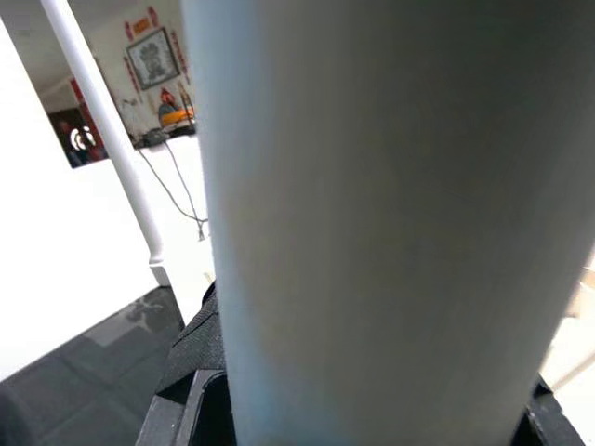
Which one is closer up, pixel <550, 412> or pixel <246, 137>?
Pixel <246, 137>.

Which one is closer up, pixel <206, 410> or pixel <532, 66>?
Pixel <532, 66>.

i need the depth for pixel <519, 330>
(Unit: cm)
5.1 centimeters.

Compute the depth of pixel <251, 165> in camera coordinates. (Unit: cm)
4.4 centimeters.

